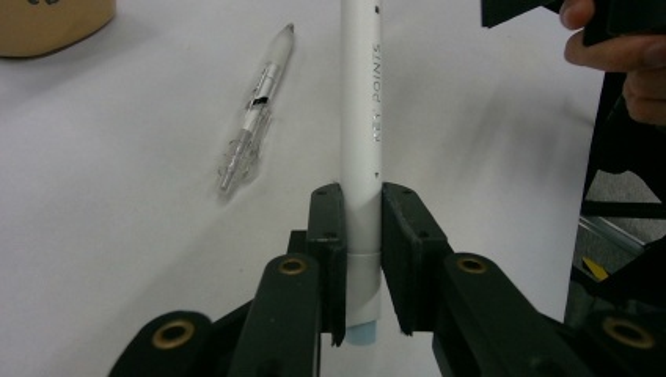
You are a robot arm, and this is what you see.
1. Assess if the surface at (269, 236) is at a larger distance from the camera than the surface at (388, 74).
A: No B: Yes
A
2. Which of the surface at (47, 47) and the surface at (198, 333) is the camera farther from?
A: the surface at (198, 333) B: the surface at (47, 47)
B
3. Given the surface at (104, 148) and the surface at (308, 124), return the one closer to the camera.
A: the surface at (308, 124) B: the surface at (104, 148)
B
4. What's the distance to the surface at (559, 291) from the camera position?
A: 184 millimetres B: 122 millimetres C: 278 millimetres
A
5. Find the real distance, not the image one, between the surface at (269, 236) and the surface at (559, 291).
A: 343 millimetres B: 159 millimetres C: 741 millimetres D: 1602 millimetres
B
